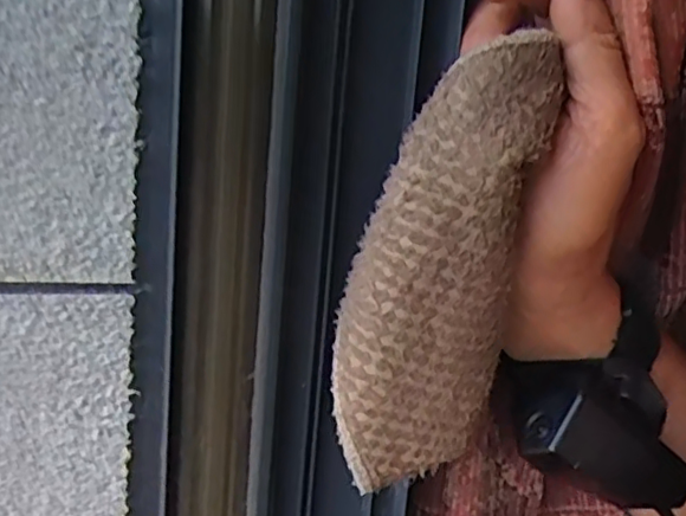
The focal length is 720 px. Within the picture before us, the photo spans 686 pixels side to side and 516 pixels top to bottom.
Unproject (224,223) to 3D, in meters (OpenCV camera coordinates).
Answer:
(-0.043, -0.013, 0.260)

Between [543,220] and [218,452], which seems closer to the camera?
[543,220]

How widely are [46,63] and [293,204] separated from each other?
9.9 cm

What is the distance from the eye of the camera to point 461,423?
0.255 m

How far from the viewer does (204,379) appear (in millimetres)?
274

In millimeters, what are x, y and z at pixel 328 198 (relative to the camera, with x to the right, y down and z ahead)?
(-6, -22, 269)

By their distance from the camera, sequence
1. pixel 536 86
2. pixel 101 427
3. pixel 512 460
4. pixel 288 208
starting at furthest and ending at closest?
pixel 512 460, pixel 101 427, pixel 288 208, pixel 536 86

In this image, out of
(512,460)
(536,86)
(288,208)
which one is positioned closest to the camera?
(536,86)

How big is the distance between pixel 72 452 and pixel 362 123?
0.569 ft

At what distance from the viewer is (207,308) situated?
268mm

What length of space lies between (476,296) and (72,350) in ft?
0.511

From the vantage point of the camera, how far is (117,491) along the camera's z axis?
29.7 centimetres

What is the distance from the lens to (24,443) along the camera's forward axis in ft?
0.923

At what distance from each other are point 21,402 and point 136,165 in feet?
0.336

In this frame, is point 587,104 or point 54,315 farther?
point 54,315

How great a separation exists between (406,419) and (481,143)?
9.6 cm

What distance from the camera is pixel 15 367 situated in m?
0.274

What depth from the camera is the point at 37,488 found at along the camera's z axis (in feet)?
0.943

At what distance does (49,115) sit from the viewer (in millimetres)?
256

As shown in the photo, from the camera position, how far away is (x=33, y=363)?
10.84 inches

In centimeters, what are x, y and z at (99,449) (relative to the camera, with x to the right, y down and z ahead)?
(-9.8, 7.7, 29.0)

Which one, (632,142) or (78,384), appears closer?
(632,142)

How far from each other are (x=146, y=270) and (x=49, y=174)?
5.0 centimetres
